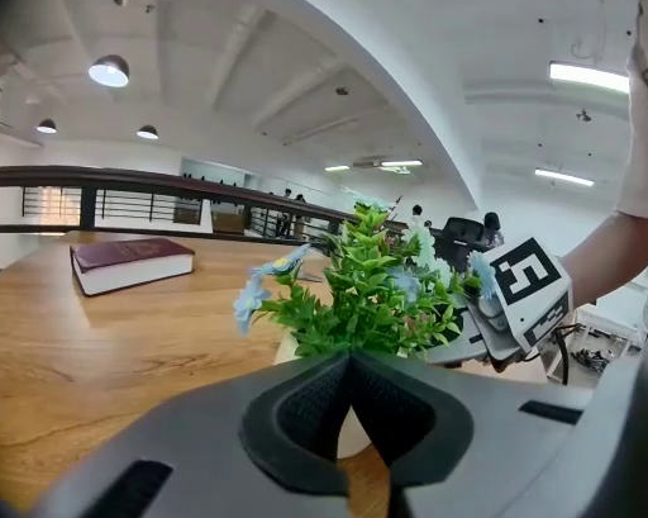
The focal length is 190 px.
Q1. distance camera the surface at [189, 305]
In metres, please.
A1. 0.26 m

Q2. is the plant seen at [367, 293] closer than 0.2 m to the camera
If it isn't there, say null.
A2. yep

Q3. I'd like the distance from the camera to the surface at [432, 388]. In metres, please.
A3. 0.06 m

